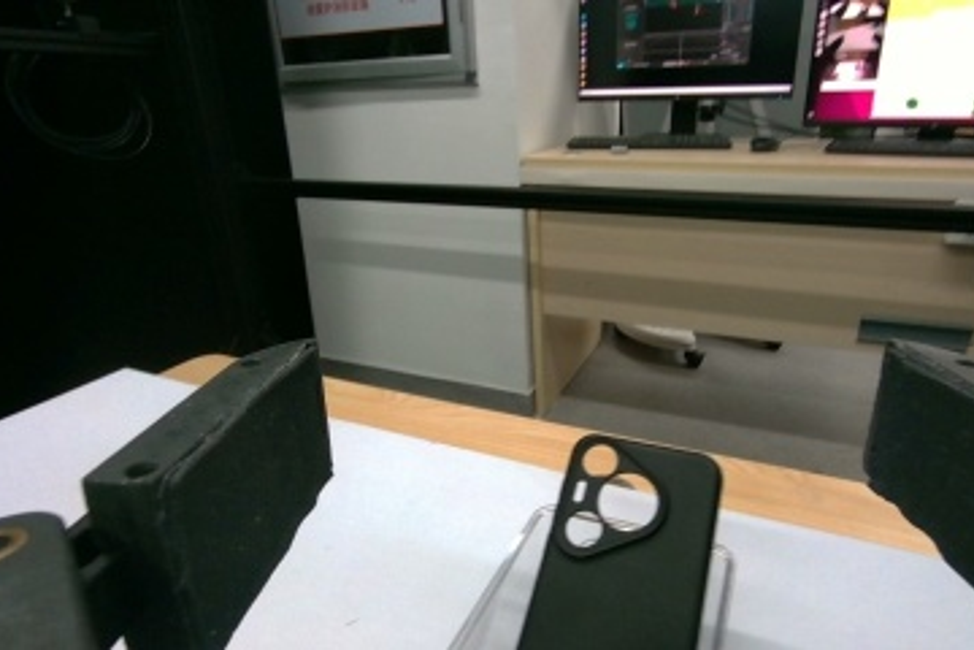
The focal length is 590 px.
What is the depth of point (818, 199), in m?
1.010
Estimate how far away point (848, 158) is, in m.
1.304
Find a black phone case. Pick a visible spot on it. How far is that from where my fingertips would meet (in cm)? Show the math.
Where the fingertips would meet: pixel (588, 358), depth ≈ 11.2 cm
Black phone case: pixel (620, 589), depth ≈ 26.5 cm
Forward = object depth − fingertip depth = 26.5 − 11.2 = 15.3 cm
Right of the fingertips ≈ 2.7 cm
Down from the fingertips ≈ 11.3 cm
Straight-line distance = √(forward² + right² + down²) = √(15.3² + 2.7² + 11.3²) = 19.2 cm
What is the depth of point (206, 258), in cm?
159.1
